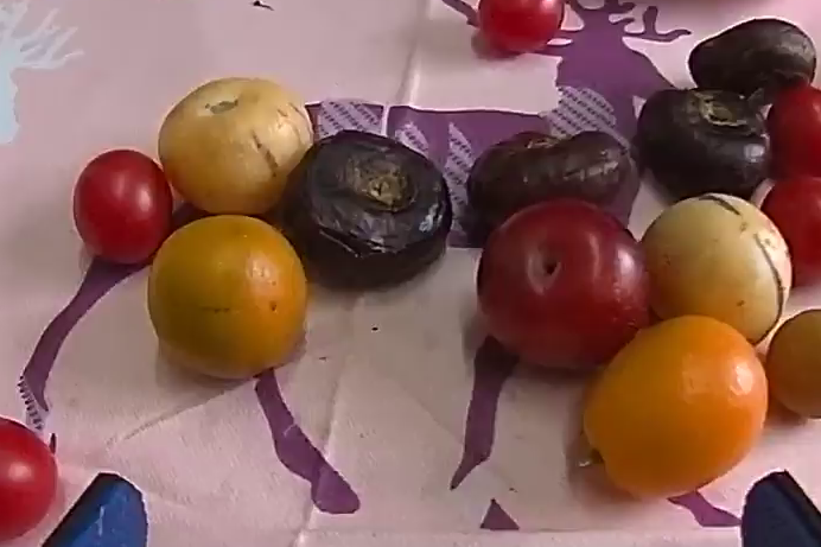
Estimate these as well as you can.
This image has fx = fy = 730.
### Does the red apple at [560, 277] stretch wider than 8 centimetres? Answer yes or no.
No

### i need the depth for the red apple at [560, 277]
15.3 centimetres

